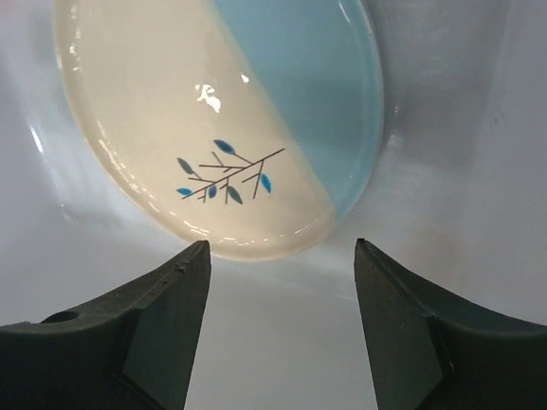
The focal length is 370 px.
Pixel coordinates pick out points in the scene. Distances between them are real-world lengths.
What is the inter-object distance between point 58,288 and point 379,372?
0.27m

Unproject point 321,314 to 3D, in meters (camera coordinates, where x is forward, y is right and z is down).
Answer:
(0.249, 0.032, 0.073)

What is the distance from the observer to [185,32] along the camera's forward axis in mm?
198

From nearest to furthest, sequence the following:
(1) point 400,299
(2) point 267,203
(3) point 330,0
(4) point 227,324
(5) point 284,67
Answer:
1. (1) point 400,299
2. (3) point 330,0
3. (5) point 284,67
4. (2) point 267,203
5. (4) point 227,324

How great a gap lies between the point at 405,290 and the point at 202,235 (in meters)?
0.19

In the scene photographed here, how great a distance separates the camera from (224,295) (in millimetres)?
267

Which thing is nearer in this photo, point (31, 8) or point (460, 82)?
point (460, 82)

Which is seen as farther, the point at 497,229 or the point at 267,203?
the point at 267,203

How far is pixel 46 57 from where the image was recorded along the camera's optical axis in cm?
26.8

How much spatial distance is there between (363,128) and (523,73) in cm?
6.9

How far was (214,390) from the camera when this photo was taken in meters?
0.21

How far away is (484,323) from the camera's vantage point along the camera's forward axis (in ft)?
0.22

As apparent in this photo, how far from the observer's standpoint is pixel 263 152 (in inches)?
8.23

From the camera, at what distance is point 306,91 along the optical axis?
0.18 m

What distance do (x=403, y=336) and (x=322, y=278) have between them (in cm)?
16.3

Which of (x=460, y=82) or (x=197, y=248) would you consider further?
(x=460, y=82)

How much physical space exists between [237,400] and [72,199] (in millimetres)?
229

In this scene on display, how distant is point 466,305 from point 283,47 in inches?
5.59

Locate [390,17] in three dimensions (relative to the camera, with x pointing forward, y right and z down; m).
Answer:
(0.157, 0.050, -0.081)

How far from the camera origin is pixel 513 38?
14.5cm

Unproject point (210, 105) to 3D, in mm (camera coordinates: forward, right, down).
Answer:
(211, -35, -56)

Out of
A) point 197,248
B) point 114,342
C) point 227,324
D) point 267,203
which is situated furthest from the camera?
point 227,324

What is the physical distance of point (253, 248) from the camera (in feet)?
0.80
